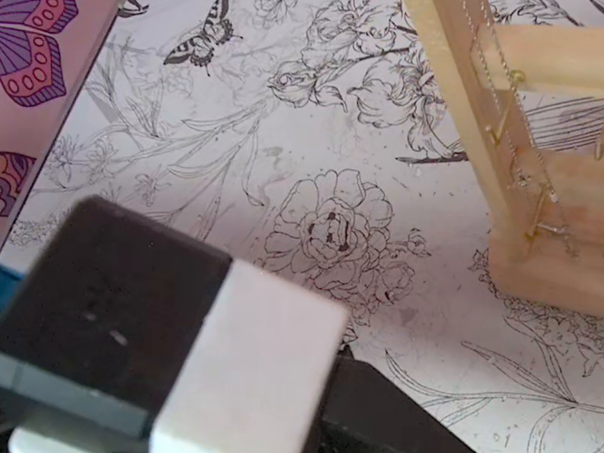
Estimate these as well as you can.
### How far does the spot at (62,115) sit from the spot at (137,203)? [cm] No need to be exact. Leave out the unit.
19

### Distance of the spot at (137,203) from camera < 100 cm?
Yes.

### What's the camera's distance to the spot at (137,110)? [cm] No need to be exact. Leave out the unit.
65

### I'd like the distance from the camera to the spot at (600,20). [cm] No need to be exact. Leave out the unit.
42

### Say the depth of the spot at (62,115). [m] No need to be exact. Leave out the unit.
0.73

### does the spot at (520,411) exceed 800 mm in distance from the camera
No.

